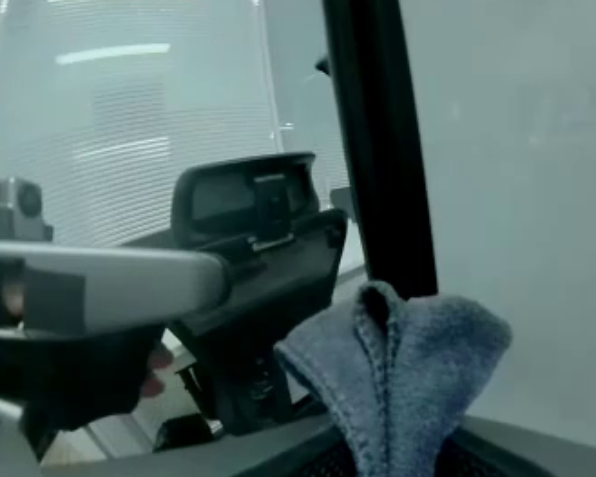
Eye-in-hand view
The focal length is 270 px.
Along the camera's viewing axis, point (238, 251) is 56 centimeters out.
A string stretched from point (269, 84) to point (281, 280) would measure 119 centimeters.
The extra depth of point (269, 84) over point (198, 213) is 91 centimeters.
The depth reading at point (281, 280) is 68 centimeters.
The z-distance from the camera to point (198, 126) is 129 centimeters.
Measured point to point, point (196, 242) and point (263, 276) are 17 centimeters apart.
